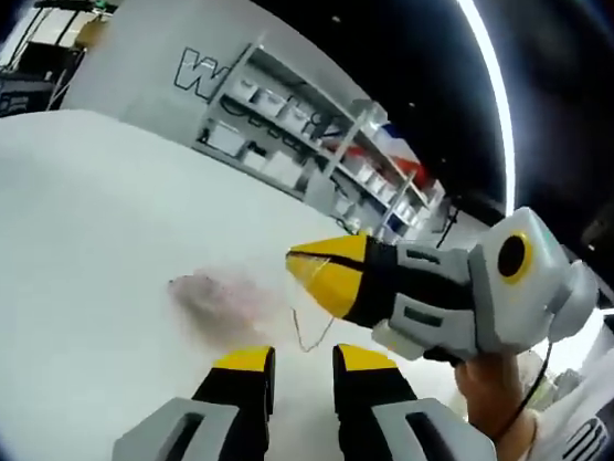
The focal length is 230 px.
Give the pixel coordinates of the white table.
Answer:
(67, 233)

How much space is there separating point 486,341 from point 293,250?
0.13m

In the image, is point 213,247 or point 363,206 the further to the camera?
point 363,206

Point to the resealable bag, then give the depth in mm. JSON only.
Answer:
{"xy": [216, 300], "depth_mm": 193}

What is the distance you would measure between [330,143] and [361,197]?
1177 millimetres

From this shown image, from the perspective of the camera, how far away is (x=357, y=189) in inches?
157.13

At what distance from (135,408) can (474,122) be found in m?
3.91

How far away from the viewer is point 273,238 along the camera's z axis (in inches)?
17.69

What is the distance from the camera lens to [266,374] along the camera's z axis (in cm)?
8.0

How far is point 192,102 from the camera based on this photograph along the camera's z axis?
7.101 feet

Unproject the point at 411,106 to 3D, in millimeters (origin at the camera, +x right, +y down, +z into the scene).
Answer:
(1696, -2037, 3163)

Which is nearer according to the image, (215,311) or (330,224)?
(215,311)

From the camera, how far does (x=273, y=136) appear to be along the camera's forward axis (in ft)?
9.71

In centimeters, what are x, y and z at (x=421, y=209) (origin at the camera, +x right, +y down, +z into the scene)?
(252.9, -49.1, 474.5)

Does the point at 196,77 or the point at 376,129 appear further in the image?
the point at 376,129

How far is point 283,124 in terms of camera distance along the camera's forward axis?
92.75 inches

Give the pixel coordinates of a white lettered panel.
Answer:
[145, 56]

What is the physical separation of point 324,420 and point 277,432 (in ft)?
0.14

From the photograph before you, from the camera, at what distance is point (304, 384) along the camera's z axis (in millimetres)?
154

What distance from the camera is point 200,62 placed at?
6.397ft
